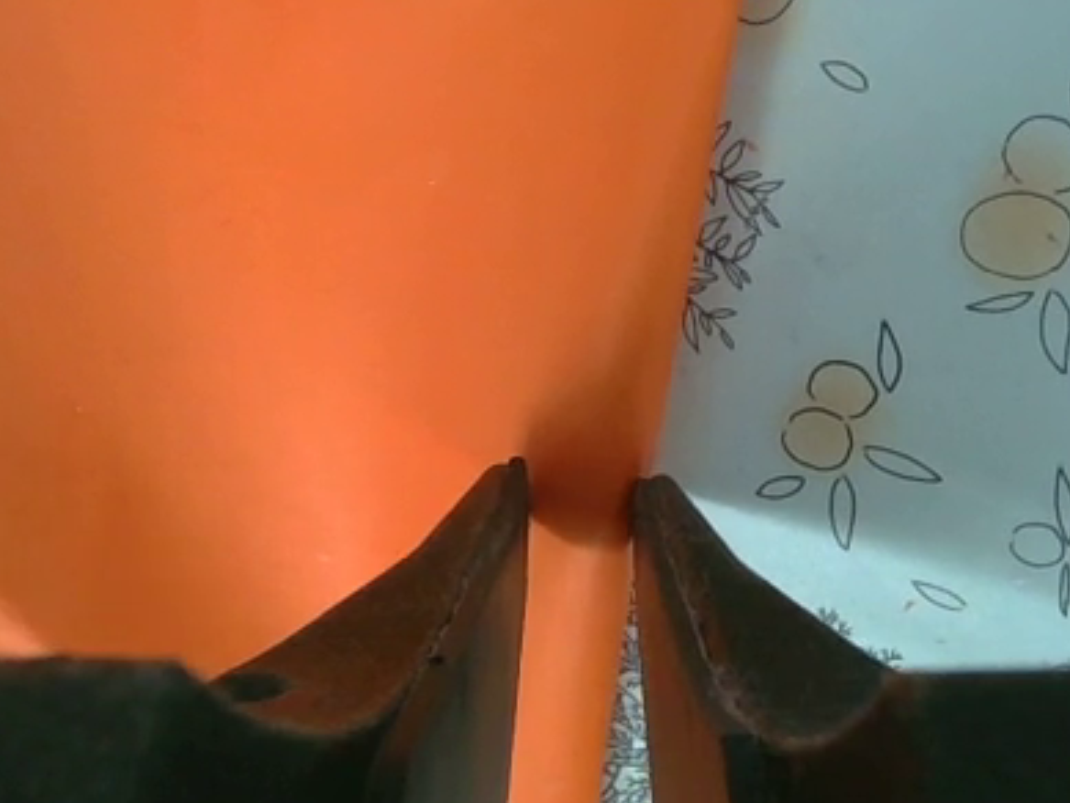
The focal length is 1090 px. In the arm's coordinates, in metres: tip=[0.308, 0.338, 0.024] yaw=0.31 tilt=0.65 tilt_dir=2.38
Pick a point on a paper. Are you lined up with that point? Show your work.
Paper: pixel (199, 114)
Where the gripper would land, going straight down: (594, 474)
Gap right in the picture ≈ -0.061 m
Gap up in the picture ≈ 0.049 m
Picture right, in the arm's axes = (cos(yaw), sin(yaw)) = (cos(0.31), sin(0.31)) = (0.952, 0.305)
Picture up, in the arm's axes = (-sin(yaw), cos(yaw)) = (-0.305, 0.952)
Move = gap right × picture right + gap up × picture up = -0.061 × (0.952, 0.305) + 0.049 × (-0.305, 0.952) = (-0.073, 0.028) m
Target = tip + move = (0.308, 0.338) + (-0.073, 0.028) = (0.235, 0.366) m
Distance to move = √((-0.073)² + 0.028²) = 0.078 m
Lined up (within 0.02 m)? 0.078 ≥ 0.02, so no
